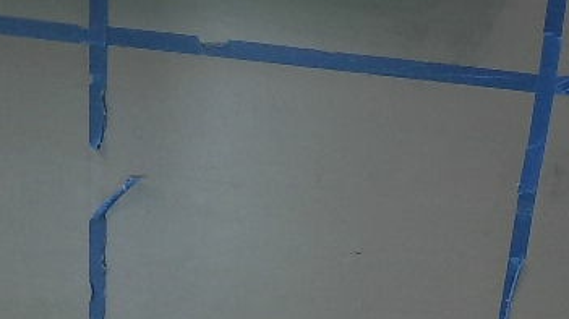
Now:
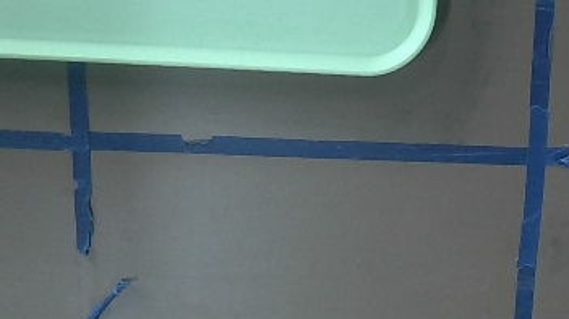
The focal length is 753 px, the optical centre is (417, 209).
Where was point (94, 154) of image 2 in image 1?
[111, 49]
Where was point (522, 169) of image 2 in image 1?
[531, 95]
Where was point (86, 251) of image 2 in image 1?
[98, 146]
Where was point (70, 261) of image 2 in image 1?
[81, 155]
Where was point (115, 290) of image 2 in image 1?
[124, 187]
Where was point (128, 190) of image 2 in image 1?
[143, 88]
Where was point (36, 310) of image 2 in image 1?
[45, 200]
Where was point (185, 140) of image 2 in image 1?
[202, 41]
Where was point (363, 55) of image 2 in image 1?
out of view
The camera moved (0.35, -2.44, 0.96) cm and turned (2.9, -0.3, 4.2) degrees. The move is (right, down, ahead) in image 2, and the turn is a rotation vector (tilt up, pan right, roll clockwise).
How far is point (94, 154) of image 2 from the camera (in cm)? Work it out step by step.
Match in image 1: (111, 49)
Lens distortion: small
Corrected for the turn = (111, 49) rotated by (-2.9, 0.3, -4.2) degrees = (109, 111)
Shift in y = 111 - 154 = -43 px
Pixels from centre = 111 - 209 = -98 px
Depth = (focal length × move down - pixels from centre × move ahead) / shift = (753 × (-2.44) - (-98) × 0.96) / (-43) = (-1837.32 - (-94.08)) / (-43) = -1743.24 / (-43) = 40.5 cm
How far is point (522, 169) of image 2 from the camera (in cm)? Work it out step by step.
Match in image 1: (531, 95)
Lens distortion: small
Corrected for the turn = (531, 95) rotated by (-2.9, 0.3, -4.2) degrees = (527, 125)
Shift in y = 125 - 169 = -44 px
Pixels from centre = 125 - 209 = -84 px
Depth = (focal length × move down - pixels from centre × move ahead) / shift = (753 × (-2.44) - (-84) × 0.96) / (-44) = (-1837.32 - (-80.64)) / (-44) = -1756.68 / (-44) = 39.9 cm
